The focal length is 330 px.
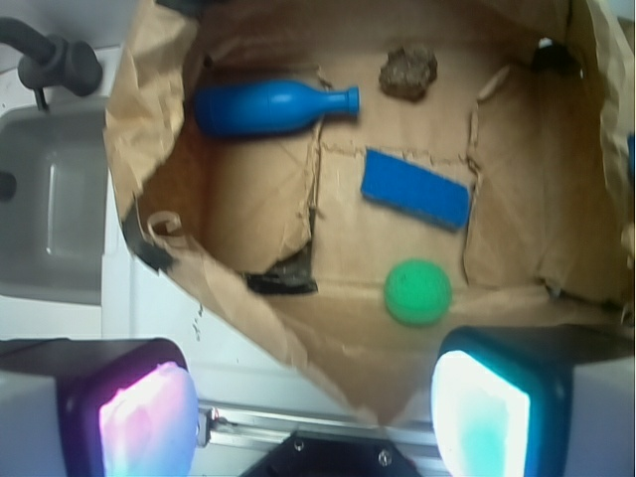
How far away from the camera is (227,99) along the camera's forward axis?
217 mm

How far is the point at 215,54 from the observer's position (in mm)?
226

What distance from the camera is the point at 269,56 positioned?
237mm

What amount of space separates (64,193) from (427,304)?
1.293 ft

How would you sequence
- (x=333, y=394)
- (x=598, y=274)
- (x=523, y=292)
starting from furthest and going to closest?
(x=523, y=292), (x=598, y=274), (x=333, y=394)

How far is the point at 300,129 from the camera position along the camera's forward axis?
0.24 meters

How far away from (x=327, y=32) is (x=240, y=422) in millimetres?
293

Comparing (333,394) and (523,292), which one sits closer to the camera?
(333,394)

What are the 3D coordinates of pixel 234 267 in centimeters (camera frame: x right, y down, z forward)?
(-5.0, 1.8, 24.0)

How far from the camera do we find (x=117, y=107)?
0.15m

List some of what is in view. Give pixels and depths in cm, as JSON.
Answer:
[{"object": "flat blue rectangle", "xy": [415, 189], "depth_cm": 20.6}, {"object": "green ball", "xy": [417, 291], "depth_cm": 19.1}, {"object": "blue bottle", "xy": [262, 108], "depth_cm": 21.5}, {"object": "grey sink", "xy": [50, 210], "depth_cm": 35.8}, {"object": "metal rail", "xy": [297, 426], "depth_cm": 23.7}]

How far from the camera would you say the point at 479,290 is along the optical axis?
0.710ft

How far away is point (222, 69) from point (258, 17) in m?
0.05

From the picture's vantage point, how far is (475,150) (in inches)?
8.60

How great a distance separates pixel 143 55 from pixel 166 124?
0.105 feet

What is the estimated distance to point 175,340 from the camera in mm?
254

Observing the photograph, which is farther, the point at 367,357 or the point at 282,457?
the point at 282,457

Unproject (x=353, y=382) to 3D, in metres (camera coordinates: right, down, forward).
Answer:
(0.021, 0.056, 0.132)
